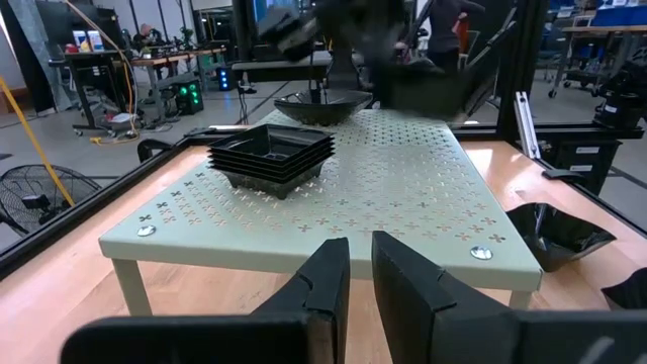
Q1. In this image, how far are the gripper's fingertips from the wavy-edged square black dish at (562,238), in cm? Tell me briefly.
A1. I estimate 36.4 cm.

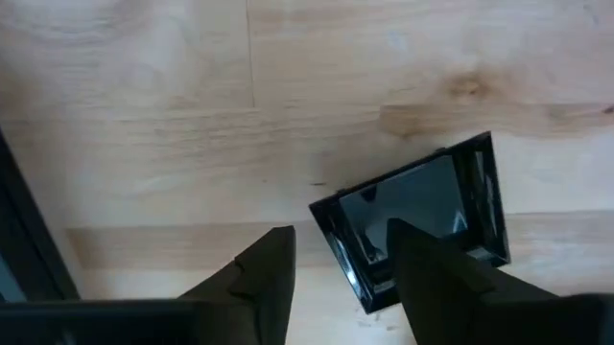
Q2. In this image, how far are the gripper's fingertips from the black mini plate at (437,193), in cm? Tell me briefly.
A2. I estimate 4.0 cm.

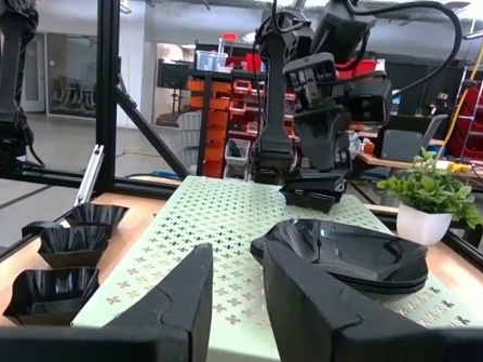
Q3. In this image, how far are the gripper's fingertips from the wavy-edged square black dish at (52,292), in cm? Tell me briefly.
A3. I estimate 34.9 cm.

